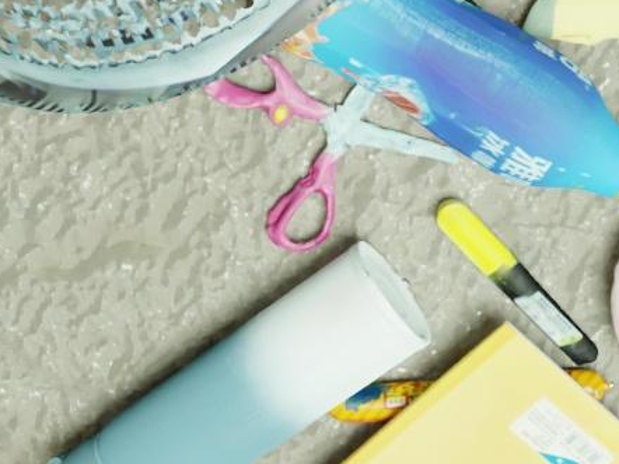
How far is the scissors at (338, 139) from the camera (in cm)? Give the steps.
Edge pixels: (275, 245), (444, 144)
Actual span across the line of sight ~ 9.9 cm
Apparent span = sqrt((444 - 275)**2 + (245 - 144)**2) = 197 px
Focal length ~ 1290 px
Depth = focal length * actual span / apparent span = 1290 * 9.9 / 197 = 64.8 cm
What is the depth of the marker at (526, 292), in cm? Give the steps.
Edge pixels: (440, 203), (591, 364)
Actual span across the line of sight ~ 11.7 cm
Apparent span = sqrt((591 - 440)**2 + (364 - 203)**2) = 221 px
Depth = focal length * actual span / apparent span = 1290 * 11.7 / 221 = 68.3 cm
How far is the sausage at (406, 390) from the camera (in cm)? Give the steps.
Edge pixels: (330, 412), (609, 381)
Actual span across the line of sight ~ 15.4 cm
Apparent span = sqrt((609 - 330)**2 + (412 - 381)**2) = 281 px
Depth = focal length * actual span / apparent span = 1290 * 15.4 / 281 = 70.7 cm
